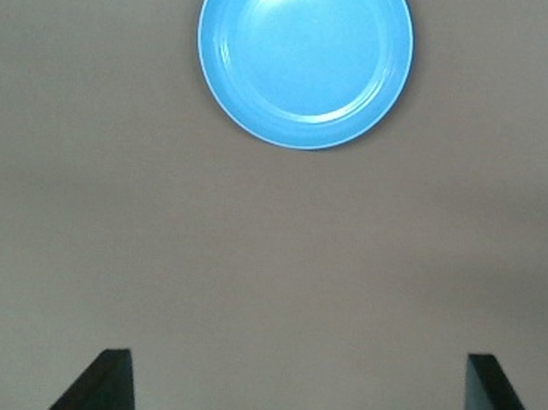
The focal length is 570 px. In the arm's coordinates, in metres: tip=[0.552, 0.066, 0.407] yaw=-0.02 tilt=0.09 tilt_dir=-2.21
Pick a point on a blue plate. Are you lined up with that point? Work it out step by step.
Blue plate: pixel (304, 25)
Going straight down, the gripper lands at: (349, 142)
Gap right in the image ≈ -0.041 m
Gap up in the image ≈ 0.112 m
Image right, in the arm's axes = (cos(yaw), sin(yaw)) = (cos(-0.02), sin(-0.02)) = (1.000, -0.020)
Image up, in the arm's axes = (-sin(yaw), cos(yaw)) = (0.020, 1.000)
Move = gap right * image right + gap up * image up = -0.041 * (1.000, -0.020) + 0.112 * (0.020, 1.000) = (-0.039, 0.113) m
Goal = tip + move = (0.552, 0.066) + (-0.039, 0.113) = (0.513, 0.179) m
Length of the move = sqrt((-0.039)^2 + 0.113^2) = 0.120 m
Lined up (within 0.02 m)? 0.120 >= 0.02, so no
